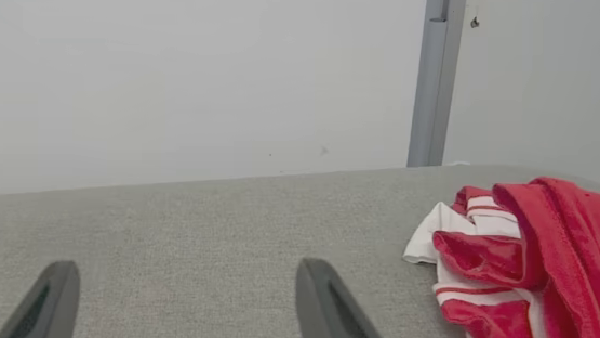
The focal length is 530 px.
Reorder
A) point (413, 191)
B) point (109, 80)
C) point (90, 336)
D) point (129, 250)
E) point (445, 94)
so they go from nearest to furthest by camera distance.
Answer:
point (90, 336) → point (129, 250) → point (413, 191) → point (109, 80) → point (445, 94)

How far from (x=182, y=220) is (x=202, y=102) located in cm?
25.8

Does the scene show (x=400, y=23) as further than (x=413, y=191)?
Yes

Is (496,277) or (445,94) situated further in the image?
(445,94)

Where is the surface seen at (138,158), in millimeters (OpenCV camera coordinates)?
(-200, -14, 649)

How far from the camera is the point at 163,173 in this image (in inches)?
26.15

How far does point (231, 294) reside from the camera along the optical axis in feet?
1.082

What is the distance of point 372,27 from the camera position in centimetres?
64.9

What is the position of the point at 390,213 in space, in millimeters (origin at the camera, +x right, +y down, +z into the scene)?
(67, 34, 438)

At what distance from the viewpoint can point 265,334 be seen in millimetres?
300

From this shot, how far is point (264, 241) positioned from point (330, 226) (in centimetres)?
5.3

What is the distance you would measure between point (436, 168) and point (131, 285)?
315 mm

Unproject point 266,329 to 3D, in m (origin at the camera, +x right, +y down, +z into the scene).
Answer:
(-0.019, 0.090, 0.304)

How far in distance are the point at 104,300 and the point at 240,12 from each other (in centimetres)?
39.4

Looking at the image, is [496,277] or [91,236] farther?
[91,236]

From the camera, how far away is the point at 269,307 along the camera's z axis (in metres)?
0.321

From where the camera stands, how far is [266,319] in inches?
12.28

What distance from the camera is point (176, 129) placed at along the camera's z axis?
0.646 meters

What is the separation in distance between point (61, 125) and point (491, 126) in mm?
561

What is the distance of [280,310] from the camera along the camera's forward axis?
0.318 metres

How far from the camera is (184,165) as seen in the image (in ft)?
2.185

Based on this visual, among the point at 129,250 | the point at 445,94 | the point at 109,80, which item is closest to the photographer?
the point at 129,250

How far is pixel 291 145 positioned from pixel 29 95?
1.067ft
